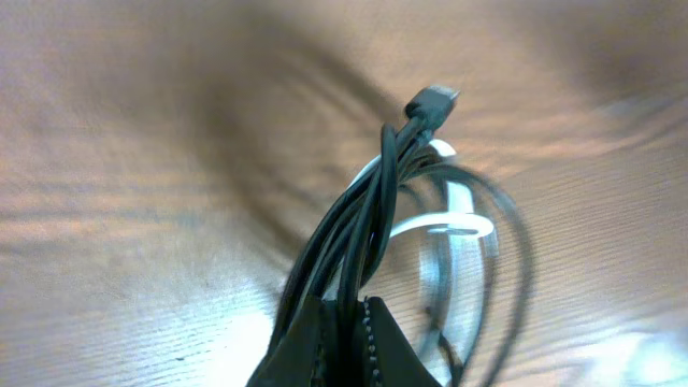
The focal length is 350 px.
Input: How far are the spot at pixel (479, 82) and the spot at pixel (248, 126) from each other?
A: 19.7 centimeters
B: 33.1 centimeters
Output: A: 19.7 centimeters
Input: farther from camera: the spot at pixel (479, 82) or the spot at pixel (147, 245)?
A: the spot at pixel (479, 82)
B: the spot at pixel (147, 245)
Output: A: the spot at pixel (479, 82)
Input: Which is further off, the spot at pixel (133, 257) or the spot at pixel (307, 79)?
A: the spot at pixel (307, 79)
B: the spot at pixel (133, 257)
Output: A: the spot at pixel (307, 79)
